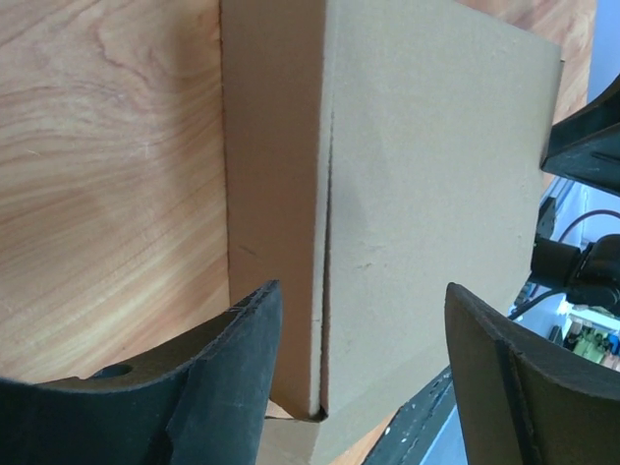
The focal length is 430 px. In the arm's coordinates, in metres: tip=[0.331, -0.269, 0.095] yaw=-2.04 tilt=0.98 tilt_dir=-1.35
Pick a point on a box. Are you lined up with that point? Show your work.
Box: pixel (388, 95)
Going straight down, the gripper lands at: (296, 263)
Gap right in the image ≈ 0.043 m
Gap up in the image ≈ 0.064 m
Image right, in the arm's axes = (cos(yaw), sin(yaw)) = (cos(-2.04), sin(-2.04)) = (-0.452, -0.892)
Image up, in the arm's axes = (-sin(yaw), cos(yaw)) = (0.892, -0.452)
Move = gap right · image right + gap up · image up = 0.043 · (-0.452, -0.892) + 0.064 · (0.892, -0.452) = (0.038, -0.067) m
Target = tip + move = (0.331, -0.269) + (0.038, -0.067) = (0.369, -0.336) m
Length of the move = √(0.038² + (-0.067)²) = 0.077 m
Lined up (within 0.02 m)? 0.077 ≥ 0.02, so no
